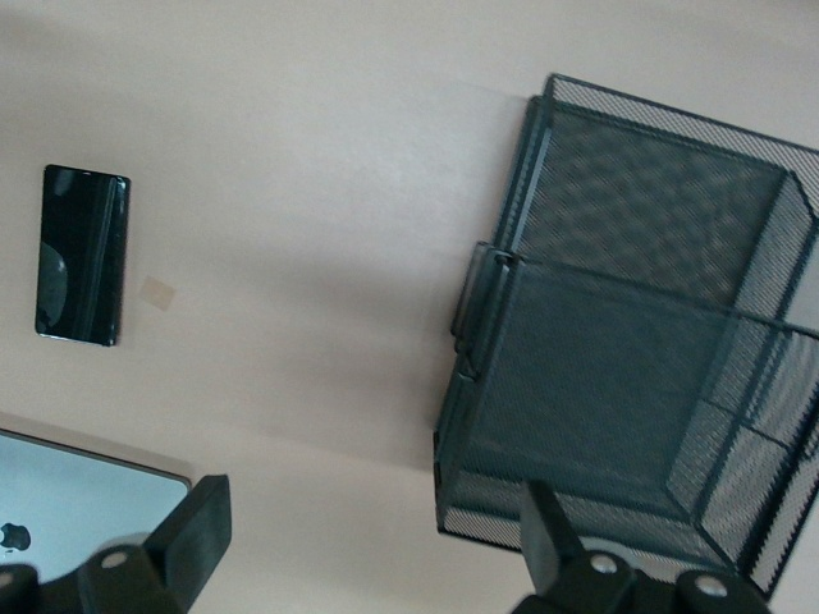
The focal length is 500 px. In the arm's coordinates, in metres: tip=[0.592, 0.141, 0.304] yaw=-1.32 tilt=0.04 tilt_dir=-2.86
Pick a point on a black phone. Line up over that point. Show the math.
Black phone: pixel (83, 227)
Going straight down, the gripper lands at: (397, 321)
Offset right in the picture ≈ -0.282 m
Offset up in the picture ≈ 0.092 m
Picture right, in the arm's axes = (cos(yaw), sin(yaw)) = (cos(-1.32), sin(-1.32)) = (0.248, -0.969)
Picture up, in the arm's axes = (-sin(yaw), cos(yaw)) = (0.969, 0.248)
Move = offset right × picture right + offset up × picture up = -0.282 × (0.248, -0.969) + 0.092 × (0.969, 0.248) = (0.019, 0.296) m
New position = tip + move = (0.592, 0.141) + (0.019, 0.296) = (0.611, 0.437) m
Distance to move = √(0.019² + 0.296²) = 0.297 m
Lined up to begin with (within 0.02 m)? 0.297 ≥ 0.02, so no
